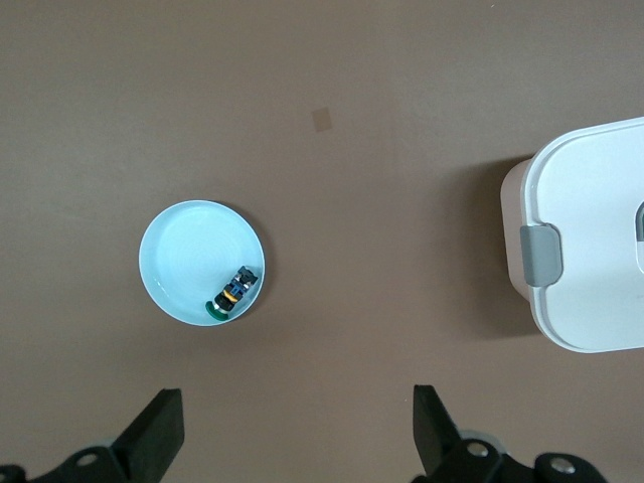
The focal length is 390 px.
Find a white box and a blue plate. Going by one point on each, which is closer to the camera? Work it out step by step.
White box: at (589, 243), depth ~ 39.8 cm
Blue plate: at (182, 253), depth ~ 57.8 cm
Compare the depths: 39.8 < 57.8
Answer: white box
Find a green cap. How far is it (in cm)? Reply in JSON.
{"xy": [230, 293], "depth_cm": 54.4}
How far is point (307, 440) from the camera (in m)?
0.614
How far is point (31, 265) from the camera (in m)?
0.595
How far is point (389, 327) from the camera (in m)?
0.578
